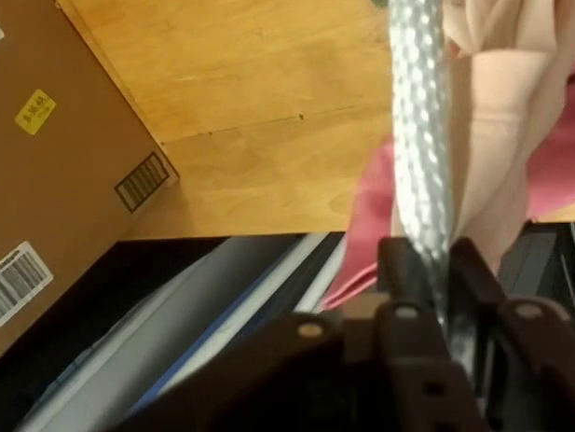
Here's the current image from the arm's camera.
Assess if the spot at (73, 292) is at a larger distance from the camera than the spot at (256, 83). yes
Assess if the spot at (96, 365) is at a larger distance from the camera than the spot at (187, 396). yes
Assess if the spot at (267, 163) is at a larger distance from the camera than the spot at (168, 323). no
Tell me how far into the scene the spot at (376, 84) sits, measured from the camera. 61.9 cm
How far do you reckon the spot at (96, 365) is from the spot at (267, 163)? 72.9 cm
